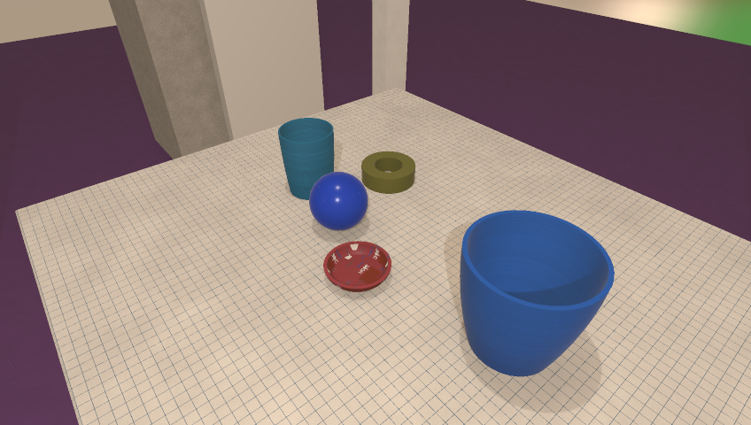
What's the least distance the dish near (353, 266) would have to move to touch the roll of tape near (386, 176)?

96 millimeters

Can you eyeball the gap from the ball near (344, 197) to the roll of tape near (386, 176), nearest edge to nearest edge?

40 millimeters

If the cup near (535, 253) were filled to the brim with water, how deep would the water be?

83 millimeters

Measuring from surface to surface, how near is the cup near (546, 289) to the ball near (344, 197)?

123 millimeters

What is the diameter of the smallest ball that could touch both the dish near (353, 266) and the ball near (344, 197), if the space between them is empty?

17 millimeters

